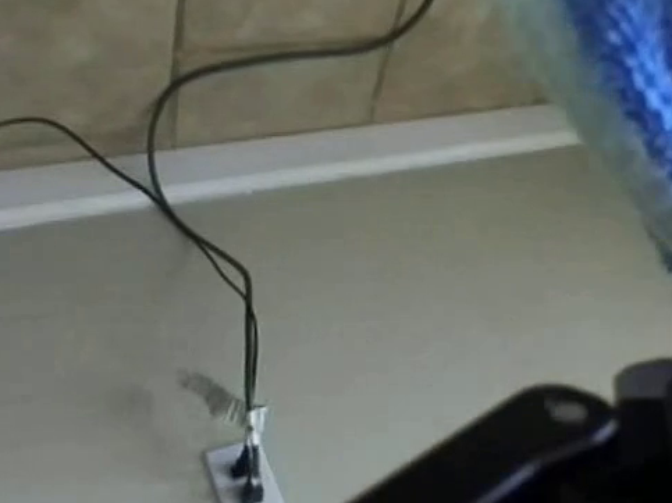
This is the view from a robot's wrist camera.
> From this vantage point, how far off is the point at column 189, row 485? [feet] Round it.
Around 5 ft
> For this image, determine the depth of the point at column 468, row 192. [feet] Round it.
Around 6 ft
> I'd like the distance from the camera to the point at column 198, row 167. [feet] Round it.
Around 6 ft
> Please give distance of the point at column 198, row 167 from the point at column 189, row 485. [feet] Round it.
Around 2 ft
> Give me the depth of the point at column 227, row 42. [feet] Round it.
Around 5 ft
> The point at column 566, row 314 — depth? [feet] Round it.
Around 5 ft
> Checking: how far is the point at column 2, row 216 from my camera right now? [feet] Round it.
Around 5 ft
> Please tell me the depth of the point at column 234, row 232 as seen from the camera. [feet] Round it.
Around 5 ft
